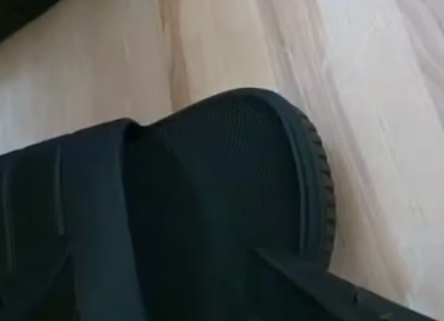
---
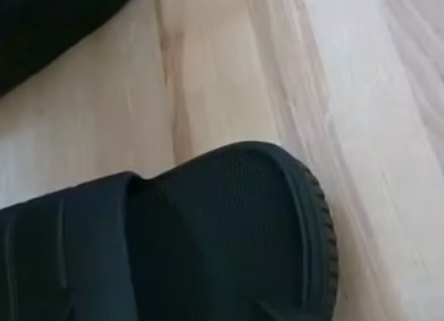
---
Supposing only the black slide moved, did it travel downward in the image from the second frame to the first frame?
No
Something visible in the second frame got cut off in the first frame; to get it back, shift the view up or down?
Up
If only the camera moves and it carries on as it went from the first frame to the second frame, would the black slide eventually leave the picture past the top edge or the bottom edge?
The bottom edge
